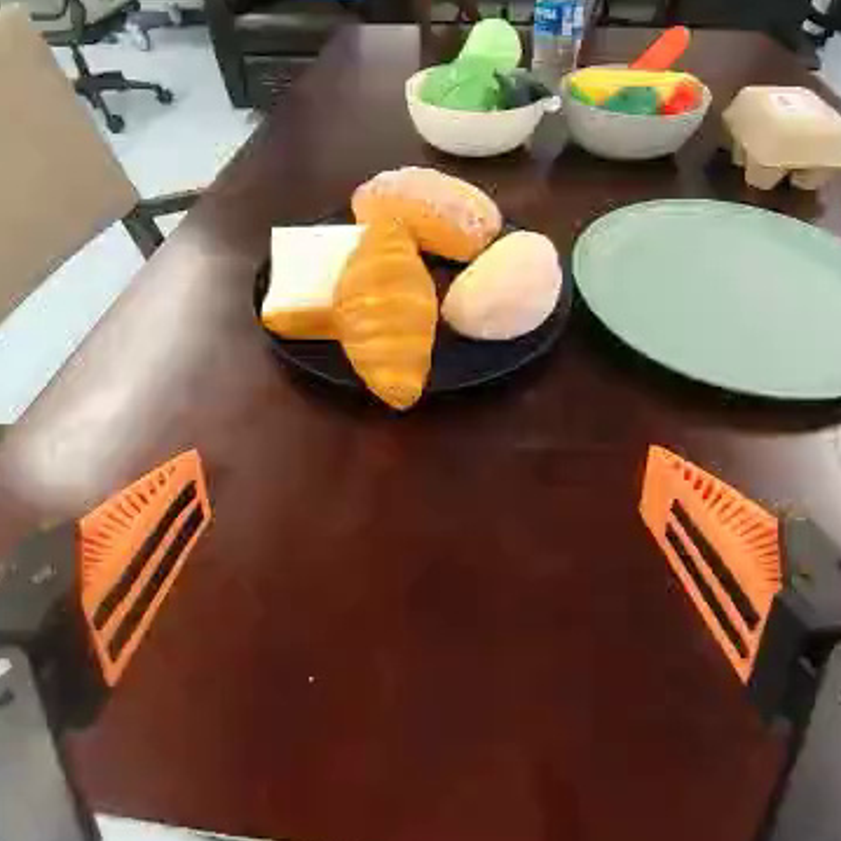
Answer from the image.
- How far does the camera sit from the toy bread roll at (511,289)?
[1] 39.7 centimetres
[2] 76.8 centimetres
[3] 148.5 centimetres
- 1
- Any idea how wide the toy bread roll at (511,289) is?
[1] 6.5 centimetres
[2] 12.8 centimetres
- 1
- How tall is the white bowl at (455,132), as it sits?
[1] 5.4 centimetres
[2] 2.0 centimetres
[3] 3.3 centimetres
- 1
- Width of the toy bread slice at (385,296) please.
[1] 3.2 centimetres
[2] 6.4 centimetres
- 2
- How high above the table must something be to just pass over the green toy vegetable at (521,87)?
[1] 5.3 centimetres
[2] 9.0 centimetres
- 2
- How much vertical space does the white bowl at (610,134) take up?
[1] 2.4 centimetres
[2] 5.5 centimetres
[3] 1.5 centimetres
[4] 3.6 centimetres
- 2
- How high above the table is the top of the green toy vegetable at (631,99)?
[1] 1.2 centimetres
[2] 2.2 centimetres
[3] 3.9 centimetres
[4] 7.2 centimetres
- 4
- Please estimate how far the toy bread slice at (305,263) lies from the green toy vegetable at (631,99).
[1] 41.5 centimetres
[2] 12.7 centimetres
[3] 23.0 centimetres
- 1
